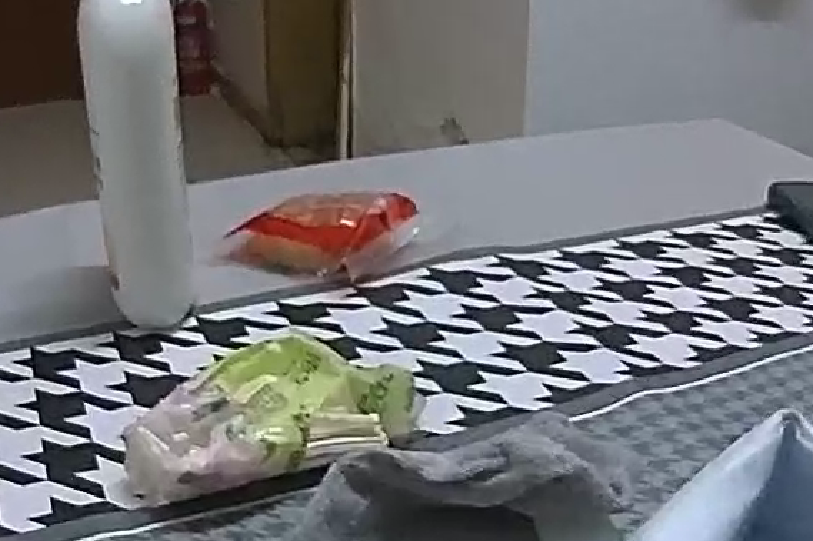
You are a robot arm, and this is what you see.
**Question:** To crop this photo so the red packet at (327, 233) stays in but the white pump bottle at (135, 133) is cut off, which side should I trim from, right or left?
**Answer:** left

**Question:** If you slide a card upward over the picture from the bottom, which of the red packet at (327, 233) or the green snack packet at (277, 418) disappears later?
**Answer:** the red packet

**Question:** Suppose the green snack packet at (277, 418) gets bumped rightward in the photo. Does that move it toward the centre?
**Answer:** yes

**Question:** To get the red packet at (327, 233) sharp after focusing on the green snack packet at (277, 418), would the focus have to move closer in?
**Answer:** no

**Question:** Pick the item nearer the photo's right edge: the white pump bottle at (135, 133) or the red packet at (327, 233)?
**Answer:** the red packet

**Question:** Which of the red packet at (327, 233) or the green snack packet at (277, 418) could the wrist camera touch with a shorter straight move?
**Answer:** the green snack packet

